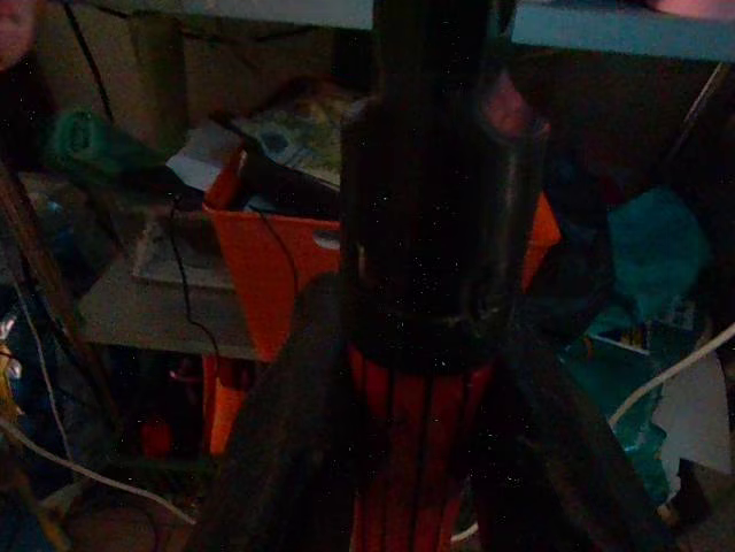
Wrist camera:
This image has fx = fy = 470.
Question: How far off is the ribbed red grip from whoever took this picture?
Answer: Looks like 6.8 cm.

